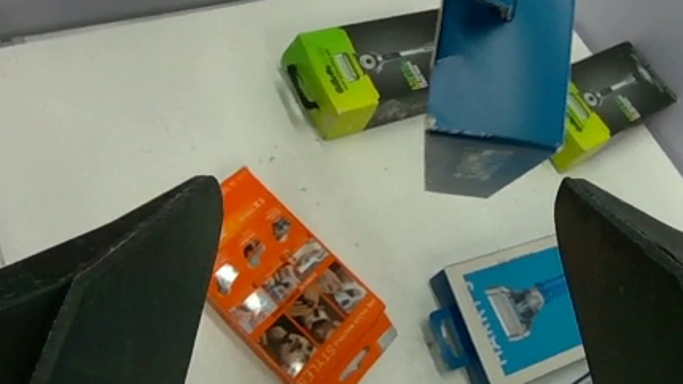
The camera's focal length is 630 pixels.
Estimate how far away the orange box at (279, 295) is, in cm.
50.2
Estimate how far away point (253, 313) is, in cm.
49.1
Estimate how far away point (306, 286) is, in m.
0.515
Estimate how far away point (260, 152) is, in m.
0.596
